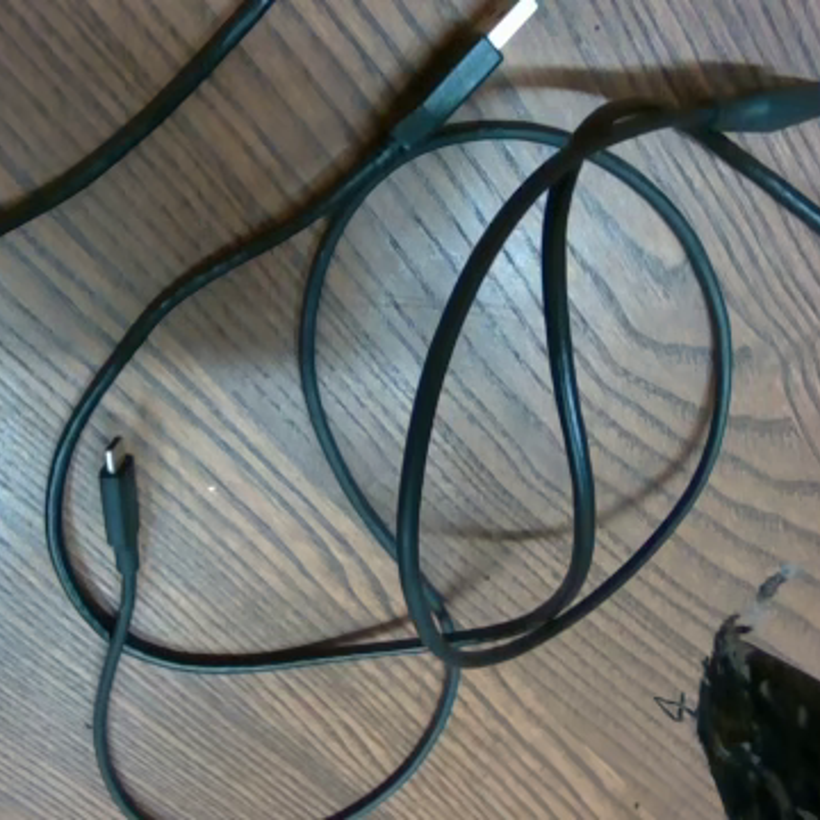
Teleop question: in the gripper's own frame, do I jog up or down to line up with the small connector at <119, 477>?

Down

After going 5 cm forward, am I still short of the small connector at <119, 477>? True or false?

True

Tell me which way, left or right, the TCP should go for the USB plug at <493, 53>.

Right

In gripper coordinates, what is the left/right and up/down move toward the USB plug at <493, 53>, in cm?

Right 3.2 cm and up 7.2 cm

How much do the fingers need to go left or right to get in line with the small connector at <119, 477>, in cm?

Left 6.1 cm

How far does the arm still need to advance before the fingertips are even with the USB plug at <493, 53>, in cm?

Around 10.7 cm

